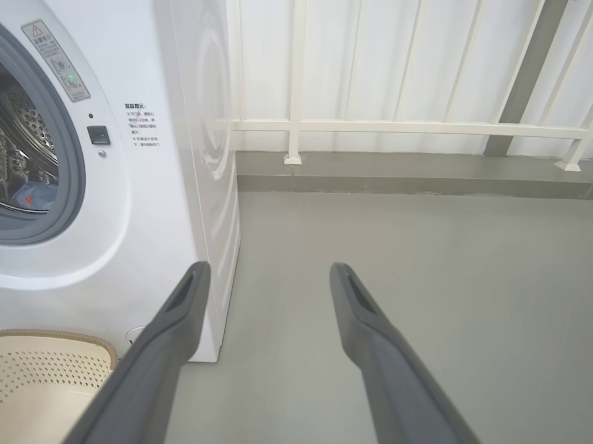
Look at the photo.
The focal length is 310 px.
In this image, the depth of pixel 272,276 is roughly 3 ft.
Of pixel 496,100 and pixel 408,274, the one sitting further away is pixel 496,100.
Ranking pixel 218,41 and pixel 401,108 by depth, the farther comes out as pixel 401,108.
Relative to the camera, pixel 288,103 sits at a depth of 4 ft.
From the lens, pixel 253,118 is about 4 ft away.
